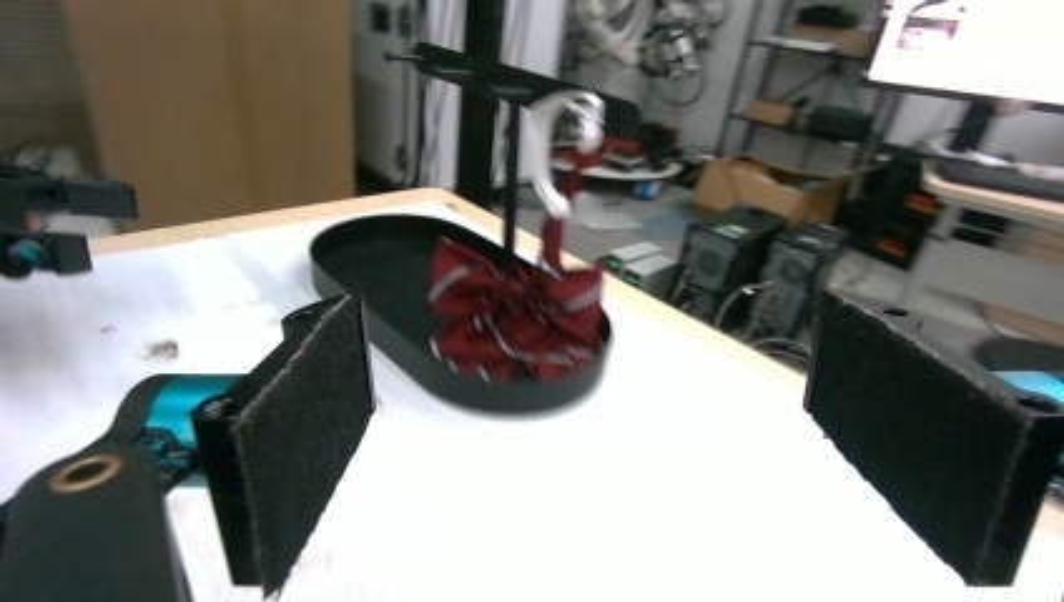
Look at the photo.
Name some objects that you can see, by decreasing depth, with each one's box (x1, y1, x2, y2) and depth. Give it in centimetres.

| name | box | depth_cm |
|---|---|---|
| metal shelving rack | [718, 0, 898, 168] | 320.7 |
| cardboard box | [745, 98, 795, 128] | 287.6 |
| cardboard box | [695, 156, 863, 226] | 265.4 |
| cardboard box | [785, 25, 878, 58] | 254.5 |
| cardboard box | [63, 0, 356, 231] | 164.7 |
| black desktop computer | [745, 223, 848, 341] | 164.4 |
| black desktop computer | [675, 206, 785, 326] | 158.1 |
| white monitor | [868, 0, 1064, 110] | 129.8 |
| black oval tray | [311, 216, 612, 414] | 52.8 |
| dark red striped cloth | [429, 218, 602, 381] | 40.7 |
| black metal stand | [389, 43, 640, 258] | 40.0 |

